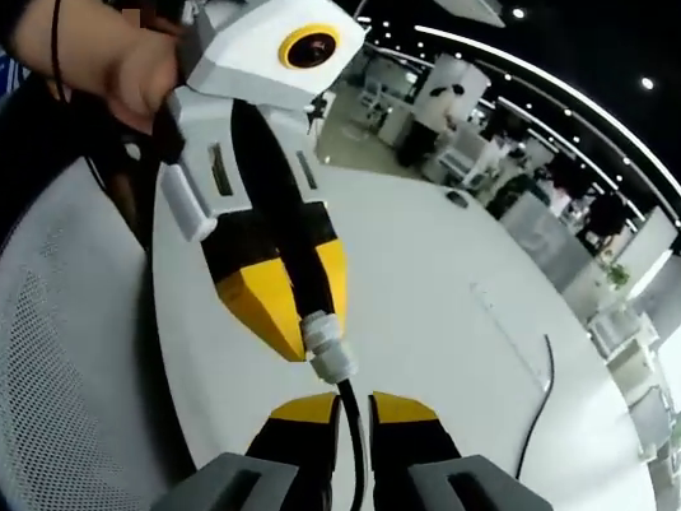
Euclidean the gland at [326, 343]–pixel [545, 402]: 21.9 inches
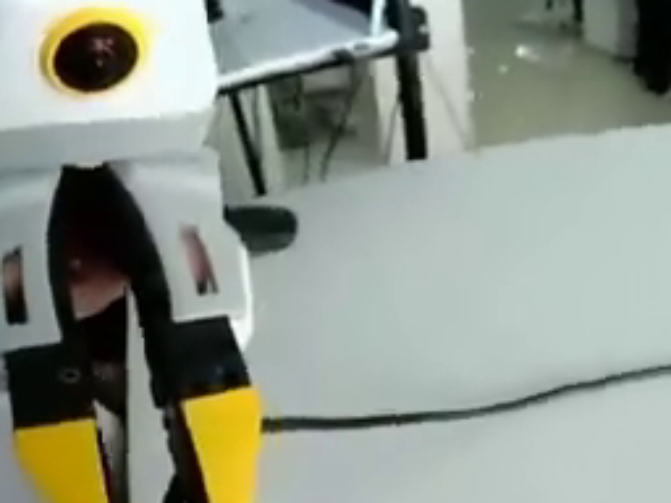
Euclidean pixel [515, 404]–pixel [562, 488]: 2.7 inches
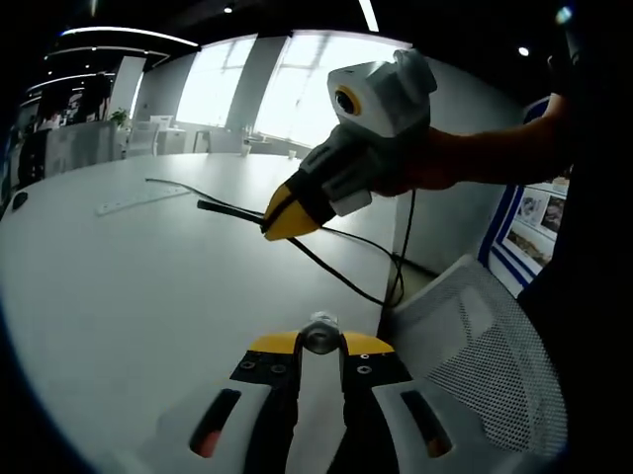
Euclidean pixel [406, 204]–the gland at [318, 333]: 93.6 inches
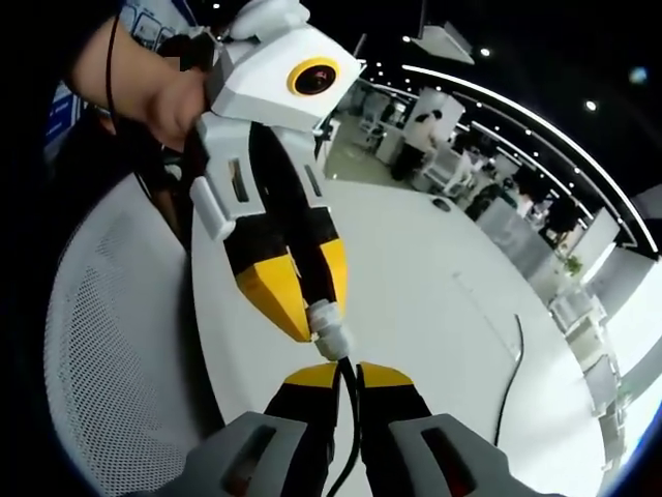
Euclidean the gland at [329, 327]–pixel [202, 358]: 8.7 inches
